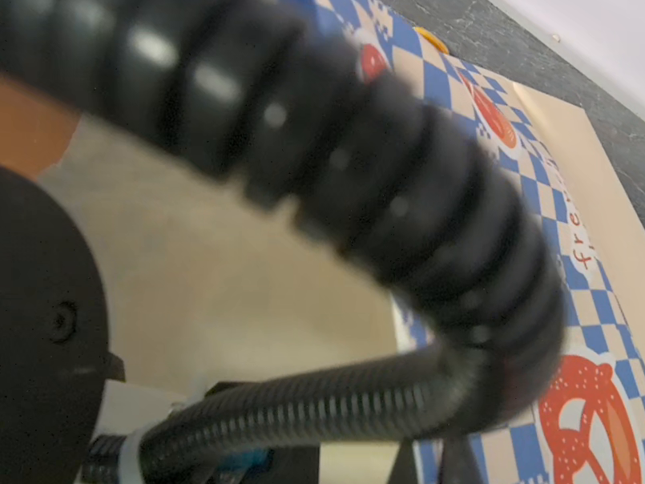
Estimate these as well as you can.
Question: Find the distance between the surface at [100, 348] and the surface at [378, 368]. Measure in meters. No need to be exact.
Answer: roughly 0.05 m

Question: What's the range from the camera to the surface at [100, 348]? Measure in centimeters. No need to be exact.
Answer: roughly 11 cm

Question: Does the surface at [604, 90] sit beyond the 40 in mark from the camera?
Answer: no

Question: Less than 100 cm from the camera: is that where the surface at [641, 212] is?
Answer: yes

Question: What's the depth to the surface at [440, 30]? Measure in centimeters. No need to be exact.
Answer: roughly 51 cm

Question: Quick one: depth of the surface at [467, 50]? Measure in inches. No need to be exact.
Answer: roughly 20 in

